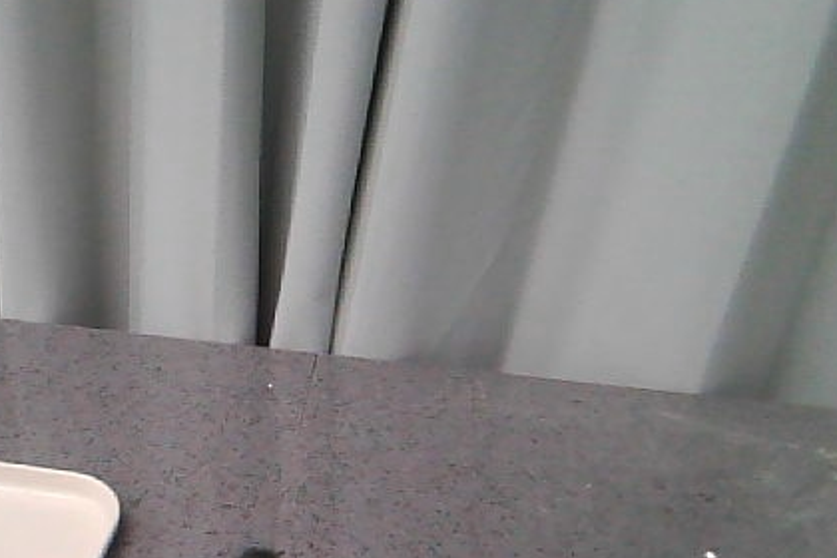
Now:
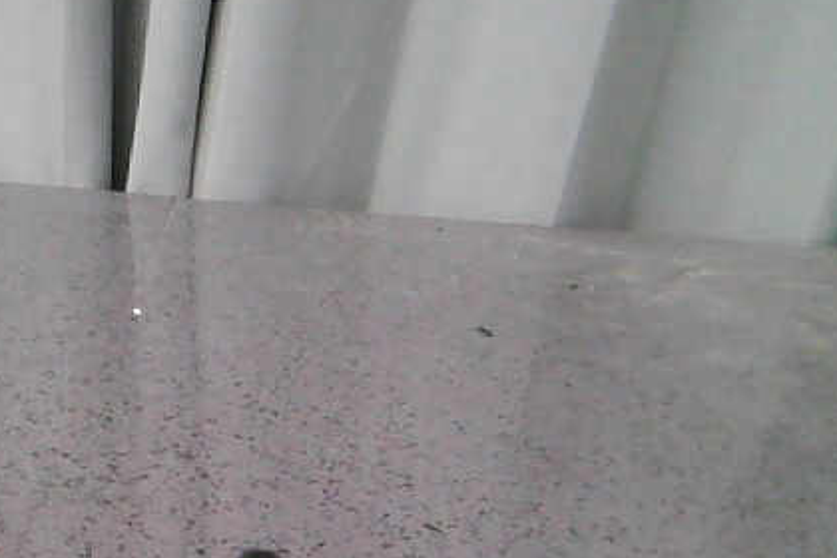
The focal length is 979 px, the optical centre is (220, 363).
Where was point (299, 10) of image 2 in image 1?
[444, 192]
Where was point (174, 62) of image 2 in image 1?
[320, 237]
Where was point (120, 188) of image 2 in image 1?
[265, 342]
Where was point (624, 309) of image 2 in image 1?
[761, 536]
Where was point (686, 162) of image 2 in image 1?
out of view
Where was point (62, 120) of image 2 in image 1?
[213, 283]
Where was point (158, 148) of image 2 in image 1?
[302, 309]
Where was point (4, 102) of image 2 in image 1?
[160, 261]
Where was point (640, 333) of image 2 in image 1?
out of view
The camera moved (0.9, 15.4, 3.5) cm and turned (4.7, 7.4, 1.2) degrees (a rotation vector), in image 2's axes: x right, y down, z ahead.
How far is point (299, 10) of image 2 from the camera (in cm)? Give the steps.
Same point in image 1: (444, 192)
Lens distortion: small
With the camera's turn undone = (444, 192) rotated by (-4.7, -7.4, -1.2) degrees = (310, 273)
Disparity in y = 273 - 10 = 263 px
Pixels from centre = 273 - 363 = -90 px
Depth = (focal length × move down - pixels from centre × move ahead) / disparity = (979 × 15.4 - (-90) × 3.5) / 263 = (15076.6 - (-315)) / 263 = 15391.6 / 263 = 58.5 cm
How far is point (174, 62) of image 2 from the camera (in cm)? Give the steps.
Same point in image 1: (320, 237)
Lens distortion: small
With the camera's turn undone = (320, 237) rotated by (-4.7, -7.4, -1.2) degrees = (191, 318)
Disparity in y = 318 - 62 = 256 px
Pixels from centre = 318 - 363 = -45 px
Depth = (focal length × move down - pixels from centre × move ahead) / disparity = (979 × 15.4 - (-45) × 3.5) / 256 = (15076.6 - (-157.5)) / 256 = 15234.1 / 256 = 59.5 cm
